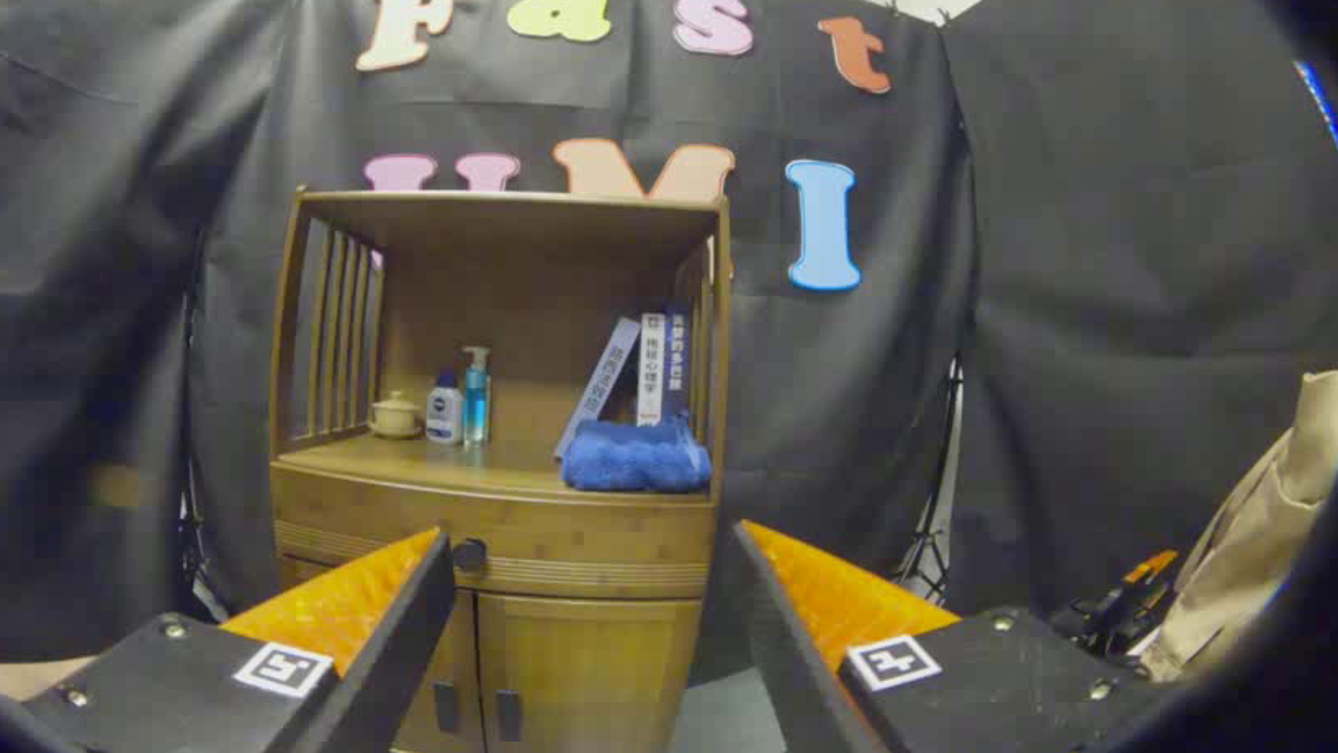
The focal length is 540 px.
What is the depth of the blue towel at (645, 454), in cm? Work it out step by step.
Actual size ≈ 16.4 cm
Edges: (565, 454), (707, 454)
Size in pixels = 707 − 565 = 142 px
Depth = focal length × actual size / size in pixels = 540 × 16.4 / 142 = 62.4 cm
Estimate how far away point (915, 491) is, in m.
1.03
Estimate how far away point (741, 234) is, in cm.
100.9
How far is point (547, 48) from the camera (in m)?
1.00
